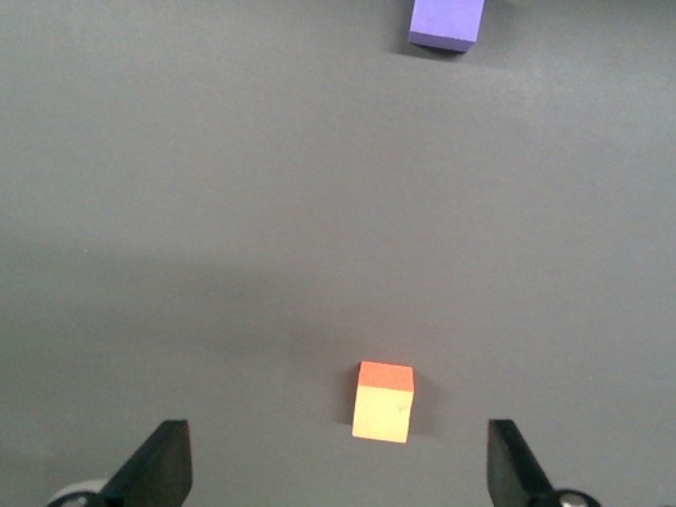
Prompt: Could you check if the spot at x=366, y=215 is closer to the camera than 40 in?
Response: yes

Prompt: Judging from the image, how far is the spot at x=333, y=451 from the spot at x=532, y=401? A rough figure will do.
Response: 10 in

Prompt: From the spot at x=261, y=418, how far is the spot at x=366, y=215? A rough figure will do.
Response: 11 in

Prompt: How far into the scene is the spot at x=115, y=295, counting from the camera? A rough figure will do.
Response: 24 in

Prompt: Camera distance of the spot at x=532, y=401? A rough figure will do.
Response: 23 in

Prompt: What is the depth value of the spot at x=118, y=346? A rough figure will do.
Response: 24 in

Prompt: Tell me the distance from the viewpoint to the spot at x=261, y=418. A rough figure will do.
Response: 24 in

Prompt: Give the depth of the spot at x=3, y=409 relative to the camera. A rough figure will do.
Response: 26 in

